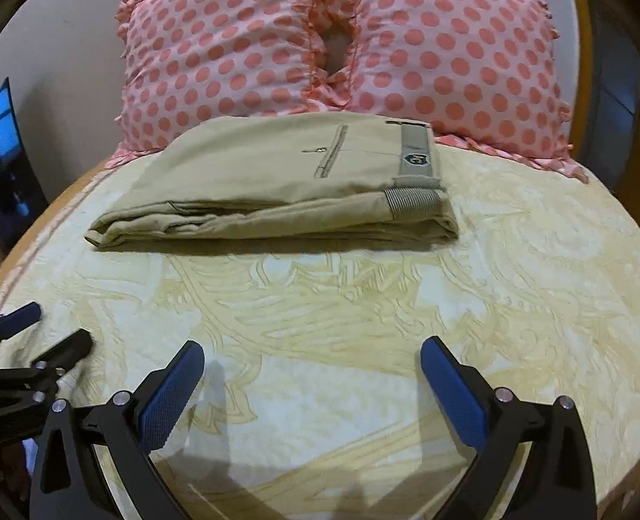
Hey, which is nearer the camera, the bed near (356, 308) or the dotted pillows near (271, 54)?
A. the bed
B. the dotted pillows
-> A.
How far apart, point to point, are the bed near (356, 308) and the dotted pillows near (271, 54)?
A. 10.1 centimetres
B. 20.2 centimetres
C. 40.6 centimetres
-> C.
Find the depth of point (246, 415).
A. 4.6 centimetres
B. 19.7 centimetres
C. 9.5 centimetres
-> C.
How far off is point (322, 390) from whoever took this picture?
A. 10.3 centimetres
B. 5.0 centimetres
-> A.
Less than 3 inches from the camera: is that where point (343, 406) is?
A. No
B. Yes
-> A.
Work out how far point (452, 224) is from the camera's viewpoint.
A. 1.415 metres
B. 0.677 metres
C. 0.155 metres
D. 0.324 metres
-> C.
